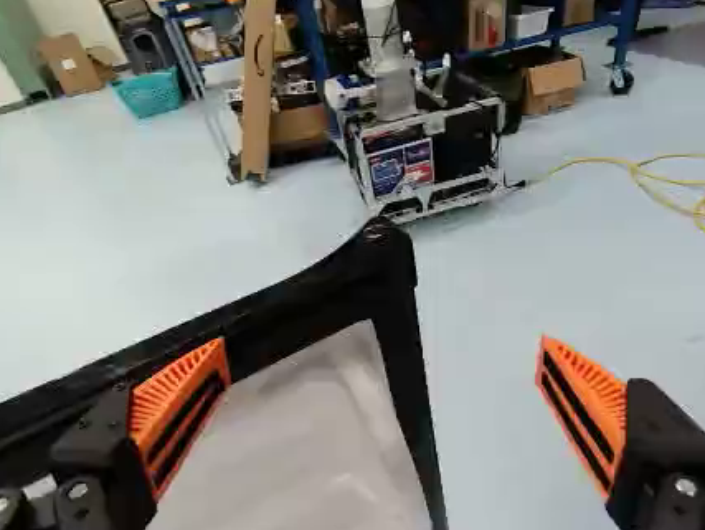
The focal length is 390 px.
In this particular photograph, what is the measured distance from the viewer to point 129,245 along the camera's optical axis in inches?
78.08

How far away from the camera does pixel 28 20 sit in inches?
218.36

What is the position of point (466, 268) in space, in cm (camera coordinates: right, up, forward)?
(40.7, -1.0, 138.1)

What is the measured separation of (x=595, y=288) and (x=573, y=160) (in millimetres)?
875

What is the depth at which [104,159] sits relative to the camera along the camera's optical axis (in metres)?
3.097

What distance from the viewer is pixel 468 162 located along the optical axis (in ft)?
4.962

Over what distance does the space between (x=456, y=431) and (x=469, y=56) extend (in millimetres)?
1913

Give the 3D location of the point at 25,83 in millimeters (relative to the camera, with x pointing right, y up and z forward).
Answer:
(-4341, 2424, 5463)

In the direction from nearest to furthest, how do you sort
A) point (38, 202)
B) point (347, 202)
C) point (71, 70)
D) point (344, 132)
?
point (344, 132) → point (347, 202) → point (38, 202) → point (71, 70)

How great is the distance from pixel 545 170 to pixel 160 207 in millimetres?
2004

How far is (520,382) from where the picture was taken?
100.3cm

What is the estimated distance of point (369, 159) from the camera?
142.3cm

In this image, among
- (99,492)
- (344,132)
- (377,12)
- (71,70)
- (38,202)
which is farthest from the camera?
(71,70)

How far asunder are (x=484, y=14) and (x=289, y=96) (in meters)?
1.106

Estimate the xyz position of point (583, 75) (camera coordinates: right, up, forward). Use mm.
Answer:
(1328, 1093, 2160)

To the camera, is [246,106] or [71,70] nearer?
[246,106]

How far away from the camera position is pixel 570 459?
83.6 cm

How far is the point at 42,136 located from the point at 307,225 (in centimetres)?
374.0

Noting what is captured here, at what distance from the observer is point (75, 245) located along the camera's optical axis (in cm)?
209.2

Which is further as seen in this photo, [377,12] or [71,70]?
[71,70]

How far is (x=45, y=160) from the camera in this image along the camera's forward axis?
3337 millimetres

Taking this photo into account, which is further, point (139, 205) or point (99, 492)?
point (139, 205)

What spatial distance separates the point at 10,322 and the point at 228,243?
0.891m
